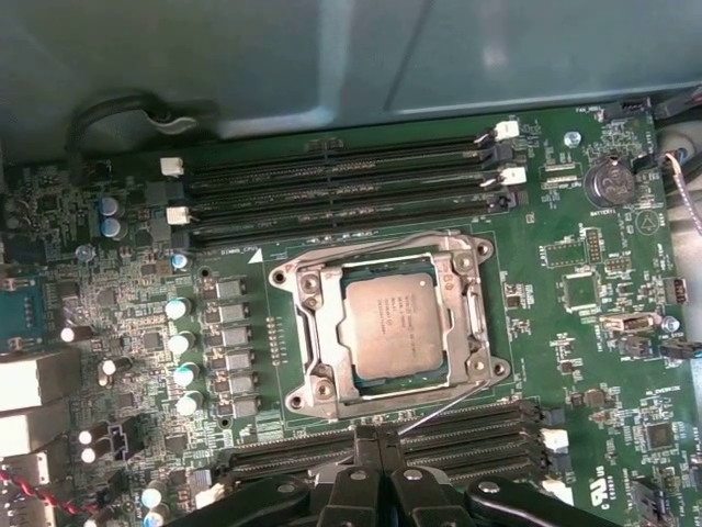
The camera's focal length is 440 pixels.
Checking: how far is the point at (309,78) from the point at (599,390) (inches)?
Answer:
Approximately 7.5 inches
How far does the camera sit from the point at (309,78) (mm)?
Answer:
Approximately 158 millimetres
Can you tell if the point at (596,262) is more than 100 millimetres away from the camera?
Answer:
Yes
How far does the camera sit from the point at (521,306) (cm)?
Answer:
Approximately 20.2 centimetres
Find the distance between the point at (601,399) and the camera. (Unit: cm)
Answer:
Approximately 20.2 centimetres
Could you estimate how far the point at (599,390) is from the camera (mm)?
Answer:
Approximately 204 millimetres
